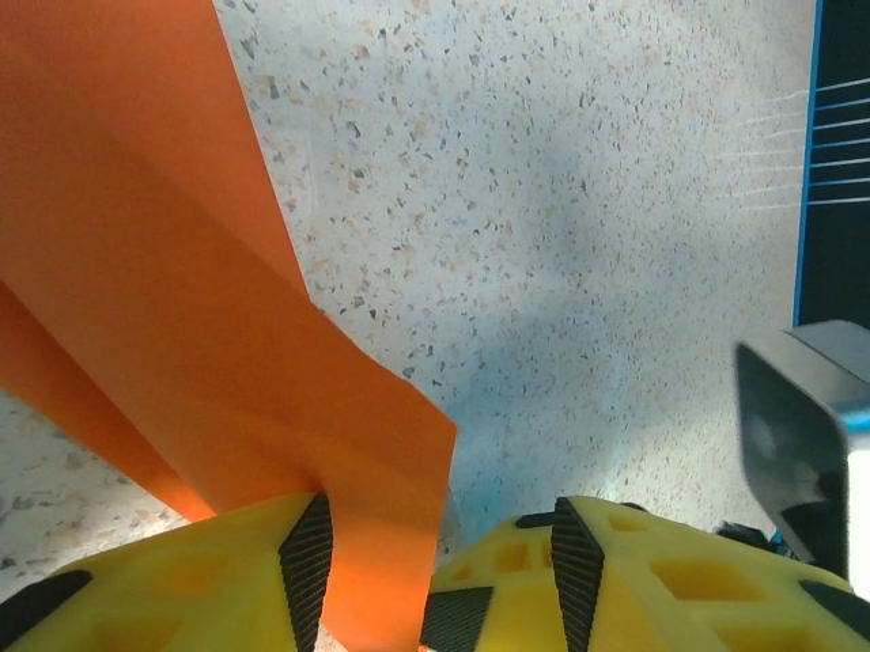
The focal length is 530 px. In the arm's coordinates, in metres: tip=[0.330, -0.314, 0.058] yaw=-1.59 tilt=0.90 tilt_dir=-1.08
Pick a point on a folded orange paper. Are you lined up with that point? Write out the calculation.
Folded orange paper: at (204, 313)
Going straight down, the gripper lands at: (341, 477)
Gap right in the picture ≈ -0.024 m
Gap up in the picture ≈ 0.036 m
Picture right, in the arm's axes = (cos(yaw), sin(yaw)) = (cos(-1.59), sin(-1.59)) = (-0.019, -1.000)
Picture up, in the arm's axes = (-sin(yaw), cos(yaw)) = (1.000, -0.019)
Move = gap right × picture right + gap up × picture up = -0.024 × (-0.019, -1.000) + 0.036 × (1.000, -0.019) = (0.036, 0.023) m
Target = tip + move = (0.330, -0.314) + (0.036, 0.023) = (0.366, -0.291) m
Length of the move = √(0.036² + 0.023²) = 0.043 m
Lined up (within 0.02 m)? 0.043 ≥ 0.02, so no
